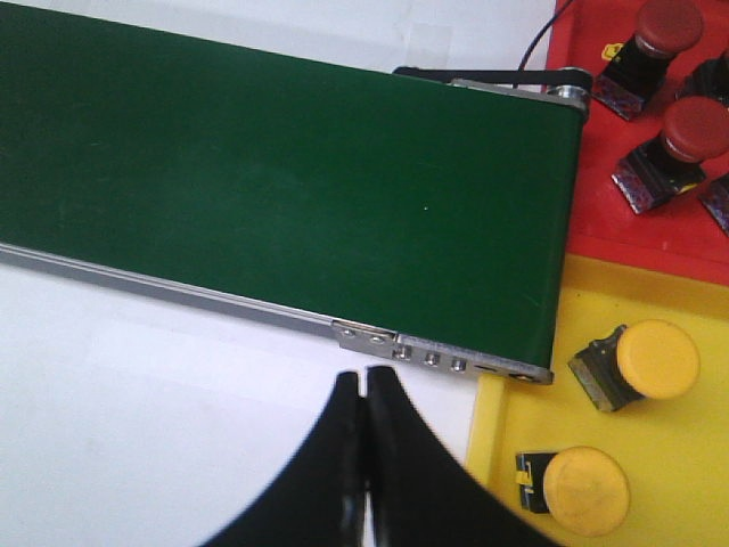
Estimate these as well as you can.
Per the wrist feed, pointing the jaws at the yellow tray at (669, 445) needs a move down.
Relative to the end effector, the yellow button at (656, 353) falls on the right.
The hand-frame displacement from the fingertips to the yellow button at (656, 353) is 0.14 m to the right, 0.07 m down and 0.14 m forward.
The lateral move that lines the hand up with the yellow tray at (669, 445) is 0.17 m to the right.
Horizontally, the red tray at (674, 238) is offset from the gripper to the right.
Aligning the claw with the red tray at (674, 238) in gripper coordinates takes 0.20 m to the right and 0.04 m down.
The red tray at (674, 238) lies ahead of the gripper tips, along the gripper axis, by 0.25 m.
